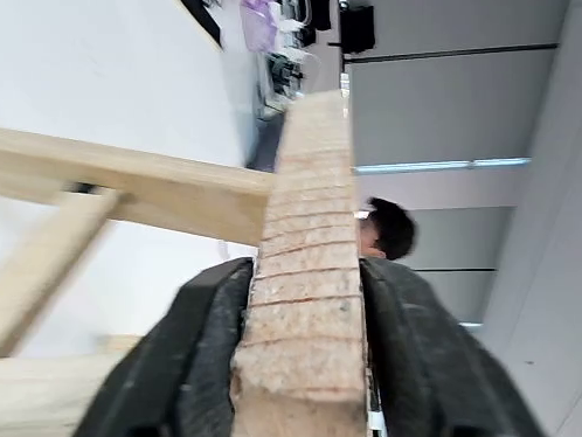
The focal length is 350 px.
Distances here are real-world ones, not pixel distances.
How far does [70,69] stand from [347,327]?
336 mm

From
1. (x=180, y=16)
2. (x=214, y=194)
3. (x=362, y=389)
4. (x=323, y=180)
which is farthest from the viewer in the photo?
(x=180, y=16)

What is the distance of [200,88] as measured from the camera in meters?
0.573

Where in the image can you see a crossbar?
(16, 279)

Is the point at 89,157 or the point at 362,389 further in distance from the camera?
the point at 89,157

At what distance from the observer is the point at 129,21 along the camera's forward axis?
39.2 cm

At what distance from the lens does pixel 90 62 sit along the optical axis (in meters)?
0.330

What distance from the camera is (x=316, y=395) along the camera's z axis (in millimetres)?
62

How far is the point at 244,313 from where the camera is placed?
8.2 centimetres

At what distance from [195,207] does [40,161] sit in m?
0.079

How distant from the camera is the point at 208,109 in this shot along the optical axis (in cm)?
60.4

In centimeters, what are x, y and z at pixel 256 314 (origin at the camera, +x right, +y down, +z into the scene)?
(-0.8, 2.2, 7.7)

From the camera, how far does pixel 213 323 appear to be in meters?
0.069

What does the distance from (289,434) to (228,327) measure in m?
0.025

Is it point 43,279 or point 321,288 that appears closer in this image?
point 321,288

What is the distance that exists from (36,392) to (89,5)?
0.355 metres

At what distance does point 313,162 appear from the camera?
0.134m

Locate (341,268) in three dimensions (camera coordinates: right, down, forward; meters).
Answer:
(0.013, 0.012, 0.087)
